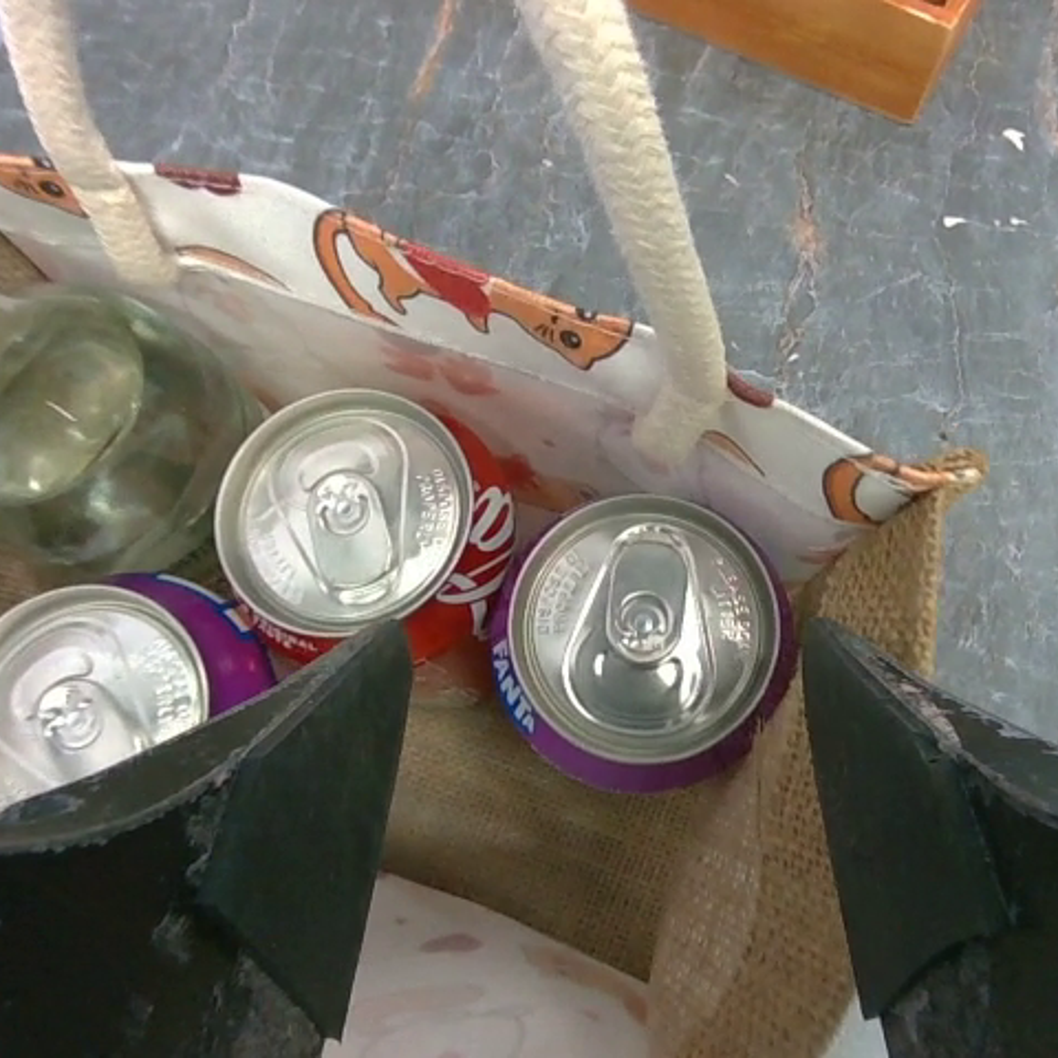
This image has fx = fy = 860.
Prompt: Let's figure out how wide the purple can at (642, 638) is. Report lengths in m.
Response: 0.06

Prompt: How far is the purple can at (642, 638) from me, looking through this camera, in m?
Response: 0.17

Prompt: If I'm looking through this camera, how far away is the red beverage can at (364, 512), in m?
Response: 0.18

